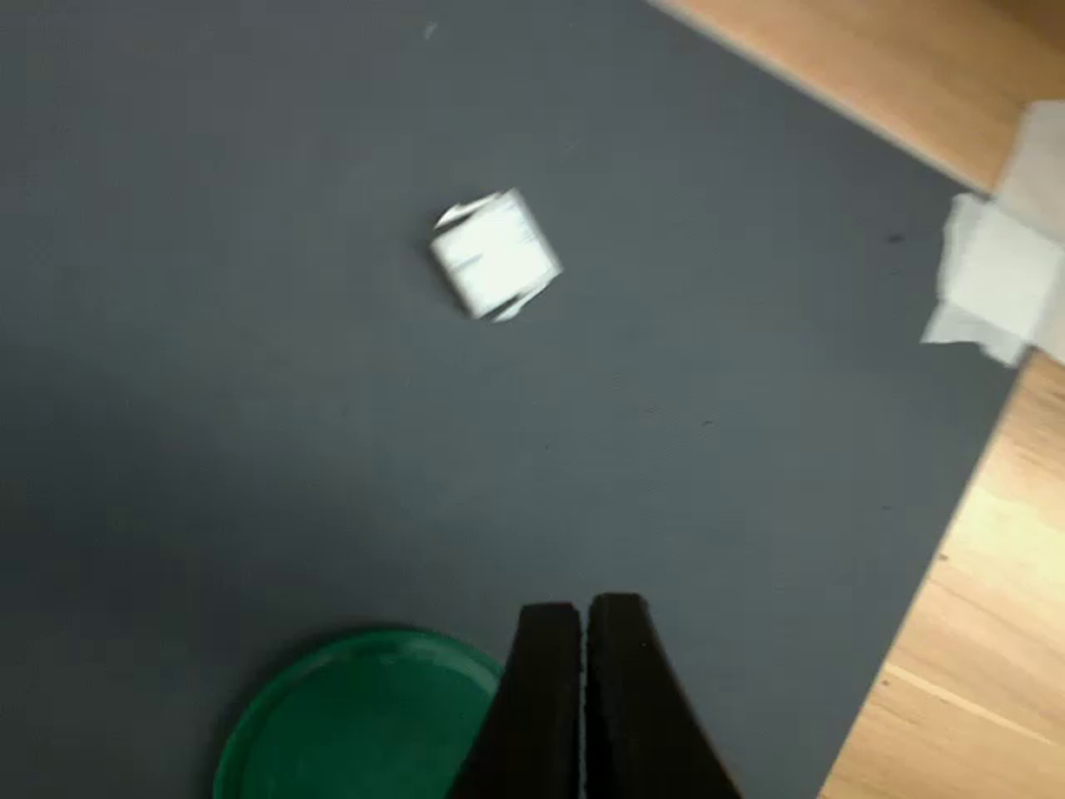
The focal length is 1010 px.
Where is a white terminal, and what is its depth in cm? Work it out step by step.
Location: (493, 253)
Edges: (465, 205), (523, 306)
Apparent span = √((523 − 465)² + (306 − 205)²) = 116 px
True span ≈ 3.0 cm
Depth = focal length × true span / apparent span = 1010 × 3.0 / 116 = 26.1 cm
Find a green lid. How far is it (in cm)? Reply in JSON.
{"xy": [358, 714], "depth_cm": 26.1}
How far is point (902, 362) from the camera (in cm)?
29.3
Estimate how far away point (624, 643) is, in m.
0.099
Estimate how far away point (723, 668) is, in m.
0.285
